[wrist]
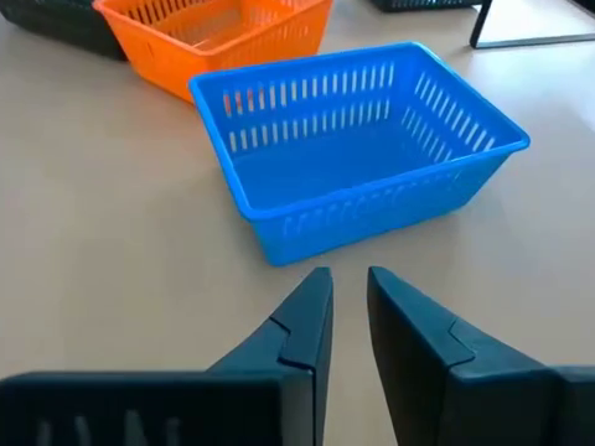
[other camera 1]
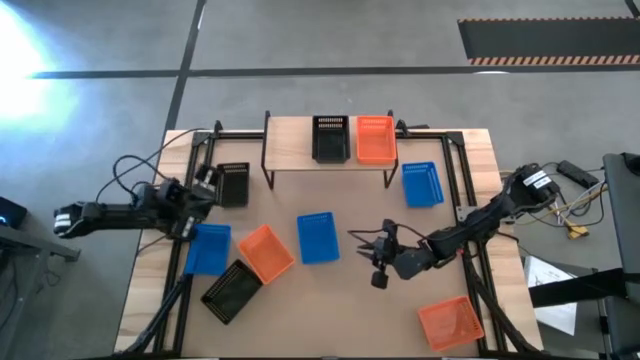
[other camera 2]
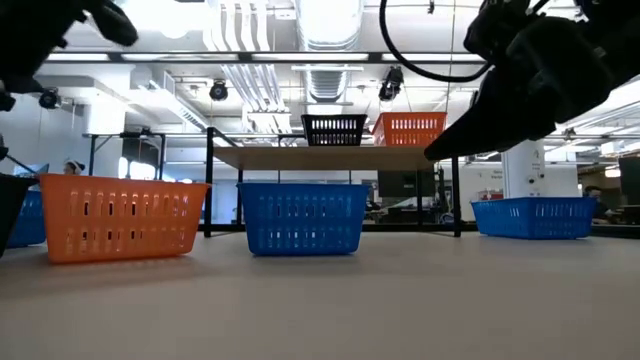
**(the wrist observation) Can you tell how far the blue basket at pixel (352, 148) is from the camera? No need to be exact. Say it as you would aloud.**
two hundred seventy-five millimetres

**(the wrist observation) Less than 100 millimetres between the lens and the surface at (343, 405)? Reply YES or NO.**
NO

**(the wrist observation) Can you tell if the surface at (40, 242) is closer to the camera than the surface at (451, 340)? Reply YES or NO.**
NO

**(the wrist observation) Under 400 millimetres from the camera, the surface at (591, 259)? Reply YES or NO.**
YES

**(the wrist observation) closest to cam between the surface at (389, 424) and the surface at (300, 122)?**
the surface at (389, 424)

